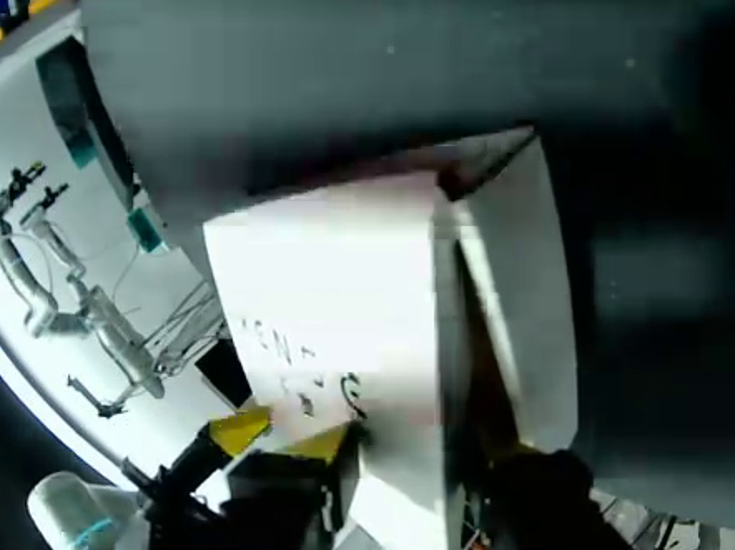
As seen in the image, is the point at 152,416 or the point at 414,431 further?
the point at 152,416

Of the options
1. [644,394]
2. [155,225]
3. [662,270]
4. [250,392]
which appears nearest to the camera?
[662,270]

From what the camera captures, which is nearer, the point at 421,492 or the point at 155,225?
the point at 421,492

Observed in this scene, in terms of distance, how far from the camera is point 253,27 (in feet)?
0.378

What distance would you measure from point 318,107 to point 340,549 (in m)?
5.447

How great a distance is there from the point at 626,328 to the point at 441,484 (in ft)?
0.255

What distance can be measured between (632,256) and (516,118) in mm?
48

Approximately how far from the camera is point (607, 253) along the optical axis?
0.261ft

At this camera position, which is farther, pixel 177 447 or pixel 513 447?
pixel 177 447

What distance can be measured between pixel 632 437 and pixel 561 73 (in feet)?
0.498

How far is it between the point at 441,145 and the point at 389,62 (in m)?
0.030

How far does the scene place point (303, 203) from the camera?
0.353 feet

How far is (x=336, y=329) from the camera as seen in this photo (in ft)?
0.358

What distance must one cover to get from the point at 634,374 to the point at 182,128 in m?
0.332

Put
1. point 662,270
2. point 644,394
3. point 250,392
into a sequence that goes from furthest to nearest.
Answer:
point 250,392 → point 644,394 → point 662,270

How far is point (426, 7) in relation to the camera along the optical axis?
70mm

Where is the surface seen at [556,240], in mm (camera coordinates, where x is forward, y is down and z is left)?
(84, -10, -50)

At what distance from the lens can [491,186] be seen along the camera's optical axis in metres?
0.064

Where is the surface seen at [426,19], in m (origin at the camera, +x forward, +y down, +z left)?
(0.073, -0.068, -0.013)

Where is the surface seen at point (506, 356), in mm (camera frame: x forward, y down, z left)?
(74, 19, -32)

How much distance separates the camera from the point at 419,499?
0.105 meters

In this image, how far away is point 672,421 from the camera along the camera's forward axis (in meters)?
0.088

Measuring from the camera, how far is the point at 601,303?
90mm
